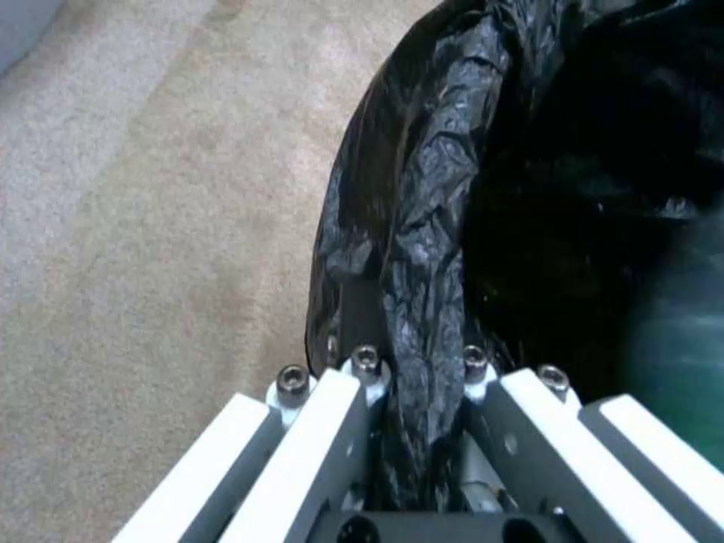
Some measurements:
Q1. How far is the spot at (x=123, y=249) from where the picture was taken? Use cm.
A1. 39.8

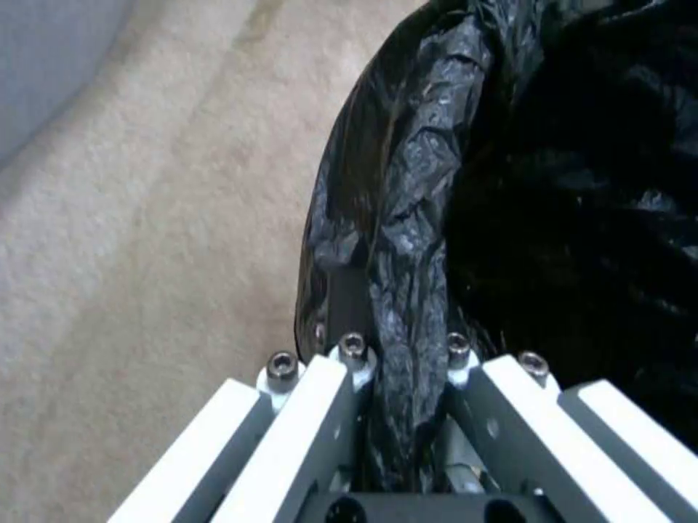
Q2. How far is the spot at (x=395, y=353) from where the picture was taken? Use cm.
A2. 9.3

